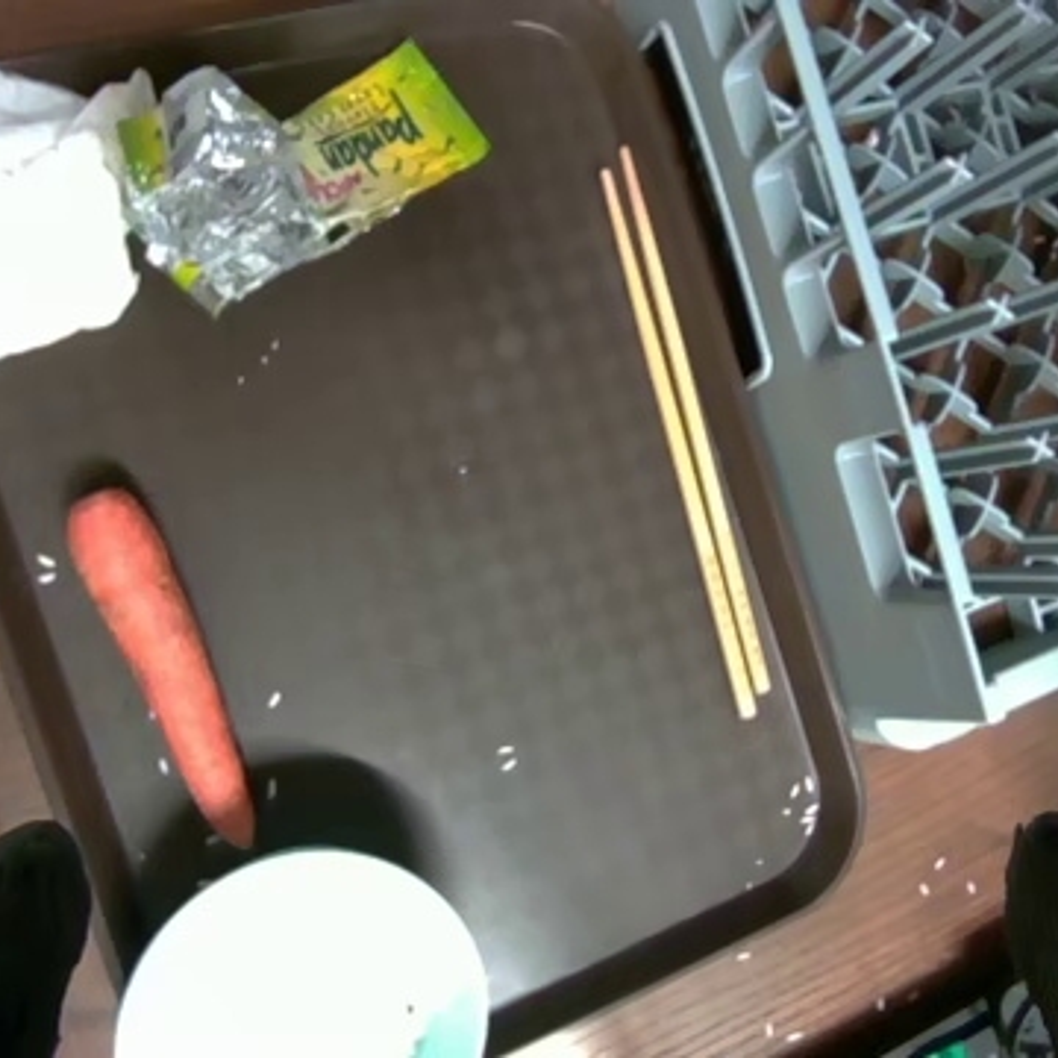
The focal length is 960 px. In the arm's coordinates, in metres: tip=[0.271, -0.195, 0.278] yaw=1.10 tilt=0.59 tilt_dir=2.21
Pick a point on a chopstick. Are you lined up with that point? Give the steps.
Chopstick: at (621, 233)
Going straight down, the gripper lands at: (330, 663)
Error right in the image ≈ 0.112 m
Error up in the image ≈ 0.178 m
Image right, in the arm's axes = (cos(yaw), sin(yaw)) = (cos(1.10), sin(1.10)) = (0.454, 0.891)
Image up, in the arm's axes = (-sin(yaw), cos(yaw)) = (-0.891, 0.454)
Move = error right × image right + error up × image up = 0.112 × (0.454, 0.891) + 0.178 × (-0.891, 0.454) = (-0.108, 0.181) m
Goal = tip + move = (0.271, -0.195) + (-0.108, 0.181) = (0.163, -0.014) m
Distance to move = √((-0.108)² + 0.181²) = 0.211 m
Lined up (within 0.02 m)? 0.211 ≥ 0.02, so no
